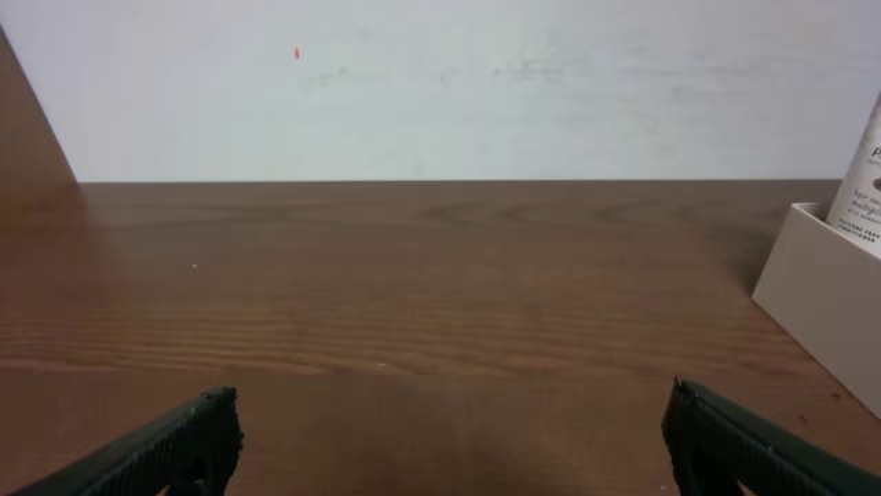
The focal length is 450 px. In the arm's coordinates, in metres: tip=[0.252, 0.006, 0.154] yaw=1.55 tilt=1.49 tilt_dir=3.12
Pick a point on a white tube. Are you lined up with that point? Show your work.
White tube: at (855, 214)
Spot straight below the gripper: below the image
Gap right in the image ≈ 0.275 m
Gap up in the image ≈ 0.200 m
Image right, in the arm's axes = (cos(yaw), sin(yaw)) = (cos(1.55), sin(1.55)) = (0.021, 1.000)
Image up, in the arm's axes = (-sin(yaw), cos(yaw)) = (-1.000, 0.021)
Move = gap right × image right + gap up × image up = 0.275 × (0.021, 1.000) + 0.200 × (-1.000, 0.021) = (-0.194, 0.279) m
New position = tip + move = (0.252, 0.006) + (-0.194, 0.279) = (0.058, 0.285) m
Distance to move = √((-0.194)² + 0.279²) = 0.340 m
Lined up (within 0.02 m)? 0.340 ≥ 0.02, so no
